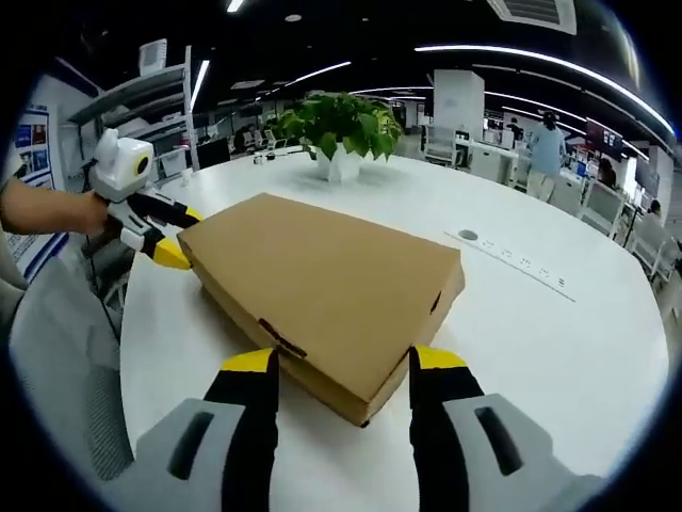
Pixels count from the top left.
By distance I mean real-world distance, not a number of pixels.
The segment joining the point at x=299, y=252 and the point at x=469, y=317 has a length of 20.5 centimetres.
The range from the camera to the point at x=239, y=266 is 17.2 centimetres.
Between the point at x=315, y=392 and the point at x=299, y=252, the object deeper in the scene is the point at x=299, y=252.
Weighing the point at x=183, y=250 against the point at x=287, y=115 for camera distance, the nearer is the point at x=183, y=250.
